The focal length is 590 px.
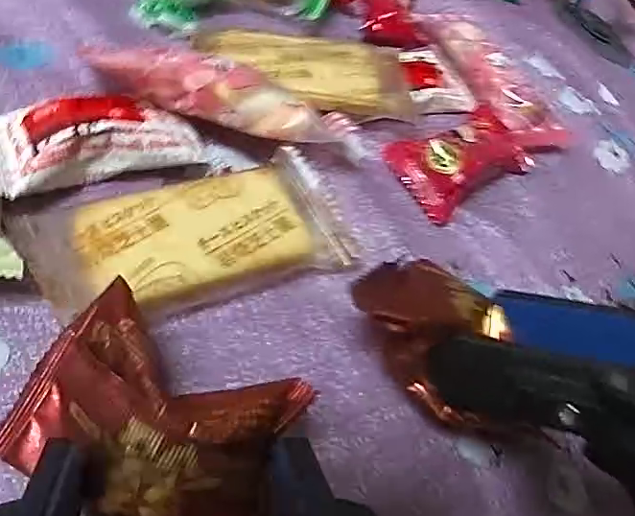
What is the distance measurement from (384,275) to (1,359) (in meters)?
0.100

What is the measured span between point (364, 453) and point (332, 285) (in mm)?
52

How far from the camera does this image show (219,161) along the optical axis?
0.637 ft

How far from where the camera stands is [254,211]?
174mm

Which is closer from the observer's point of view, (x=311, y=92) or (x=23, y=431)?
(x=23, y=431)

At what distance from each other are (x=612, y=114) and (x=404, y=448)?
0.271m

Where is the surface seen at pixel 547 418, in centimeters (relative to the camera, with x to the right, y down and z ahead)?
(5.5, 3.6, 12.8)

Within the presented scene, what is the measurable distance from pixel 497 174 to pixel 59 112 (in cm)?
17.1

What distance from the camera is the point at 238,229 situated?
0.168m

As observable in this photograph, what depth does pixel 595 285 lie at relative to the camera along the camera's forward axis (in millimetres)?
229

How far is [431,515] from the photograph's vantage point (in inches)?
5.86

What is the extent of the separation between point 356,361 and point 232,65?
101 millimetres

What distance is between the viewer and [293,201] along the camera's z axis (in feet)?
0.629

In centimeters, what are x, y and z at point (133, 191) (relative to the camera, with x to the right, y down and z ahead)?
(-5.6, -2.1, 17.5)

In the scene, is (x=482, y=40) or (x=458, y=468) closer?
(x=458, y=468)

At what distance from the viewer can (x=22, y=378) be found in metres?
0.132

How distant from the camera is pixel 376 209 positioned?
0.676ft

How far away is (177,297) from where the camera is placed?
156 millimetres

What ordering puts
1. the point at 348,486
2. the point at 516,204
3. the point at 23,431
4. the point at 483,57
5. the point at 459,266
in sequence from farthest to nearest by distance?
the point at 483,57 > the point at 516,204 > the point at 459,266 > the point at 348,486 > the point at 23,431

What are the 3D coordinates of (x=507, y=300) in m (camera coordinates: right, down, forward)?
(0.056, 0.011, 0.166)

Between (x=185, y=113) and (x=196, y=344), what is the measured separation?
0.075 metres

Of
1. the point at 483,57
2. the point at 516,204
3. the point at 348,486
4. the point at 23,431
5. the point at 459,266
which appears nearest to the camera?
the point at 23,431

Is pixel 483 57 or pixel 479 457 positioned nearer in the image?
pixel 479 457
